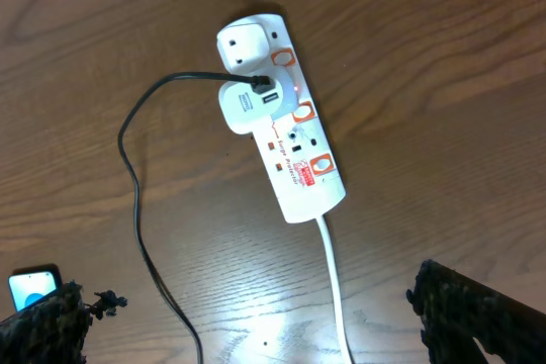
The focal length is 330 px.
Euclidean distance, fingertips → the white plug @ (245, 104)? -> Around 22.5 centimetres, I'd say.
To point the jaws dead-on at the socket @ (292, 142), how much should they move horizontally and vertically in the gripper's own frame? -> You'd move 5.3 centimetres to the right and 2.8 centimetres down.
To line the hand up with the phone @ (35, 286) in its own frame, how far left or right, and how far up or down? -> The alignment correction needed for the phone @ (35, 286) in the end effector's frame is 26.3 centimetres to the left and 23.0 centimetres down.
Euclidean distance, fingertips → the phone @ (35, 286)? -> Around 43.3 centimetres, I'd say.
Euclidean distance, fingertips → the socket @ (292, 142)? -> Around 24.4 centimetres, I'd say.
